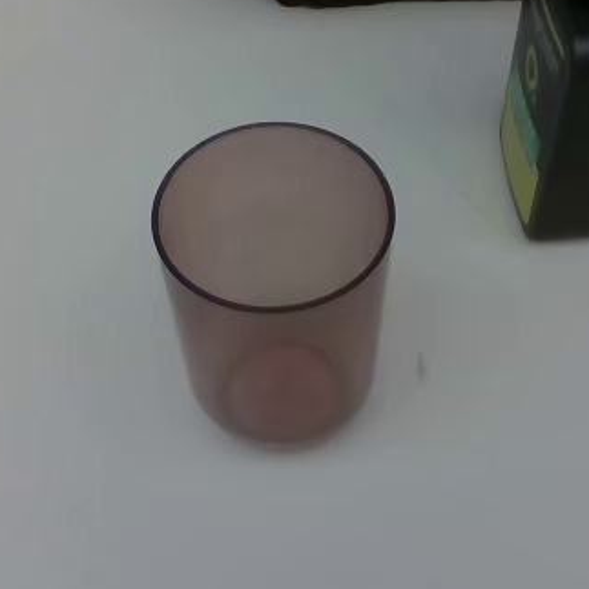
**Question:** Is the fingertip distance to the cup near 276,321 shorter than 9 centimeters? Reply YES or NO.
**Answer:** NO

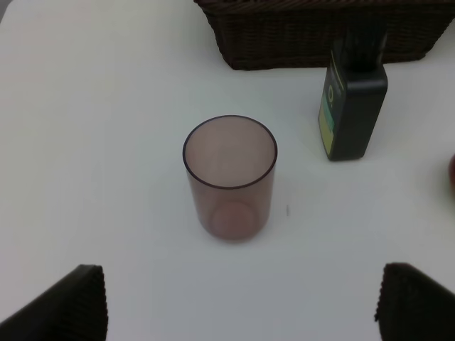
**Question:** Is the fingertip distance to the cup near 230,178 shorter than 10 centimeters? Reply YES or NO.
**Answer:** NO

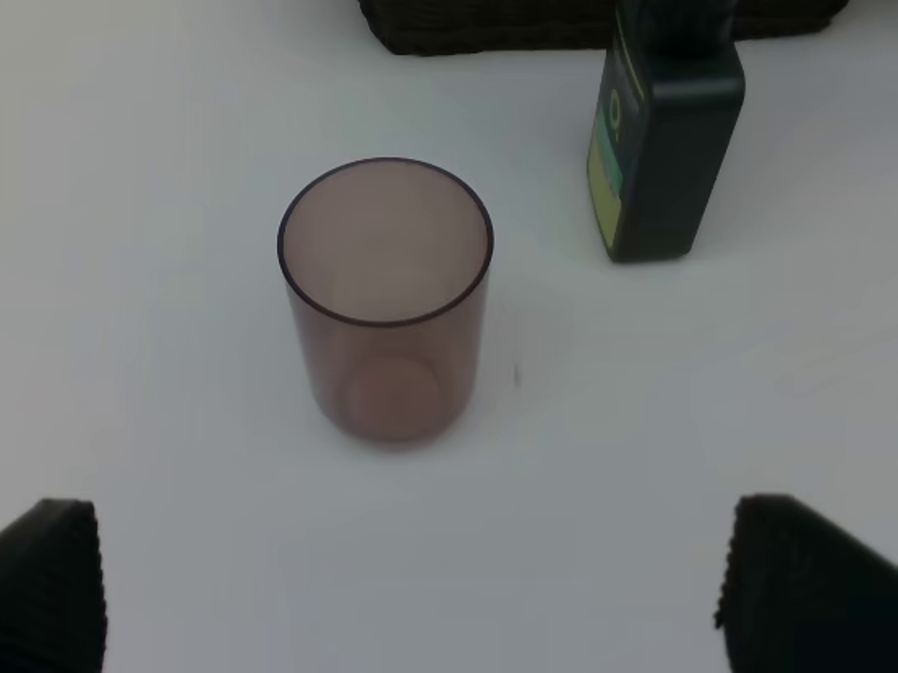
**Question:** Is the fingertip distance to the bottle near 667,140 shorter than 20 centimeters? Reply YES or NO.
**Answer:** NO

